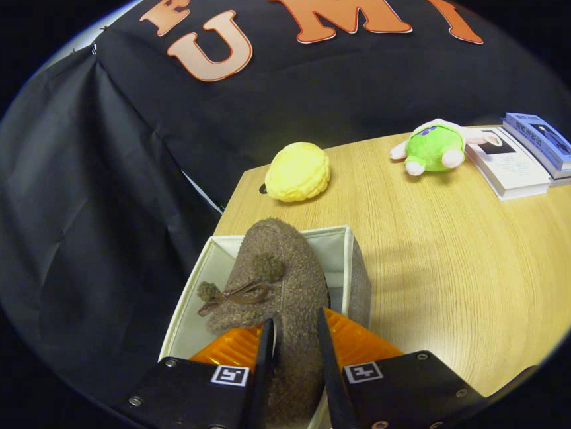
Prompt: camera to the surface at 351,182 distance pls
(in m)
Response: Roughly 0.495 metres.

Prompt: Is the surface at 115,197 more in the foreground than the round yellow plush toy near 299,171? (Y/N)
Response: N.

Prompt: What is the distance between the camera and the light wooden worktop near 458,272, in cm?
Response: Roughly 23.8 centimetres.

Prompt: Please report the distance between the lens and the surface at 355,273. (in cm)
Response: Roughly 18.9 centimetres.

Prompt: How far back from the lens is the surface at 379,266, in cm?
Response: Roughly 32.0 centimetres.

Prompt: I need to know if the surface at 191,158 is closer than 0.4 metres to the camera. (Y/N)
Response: N.

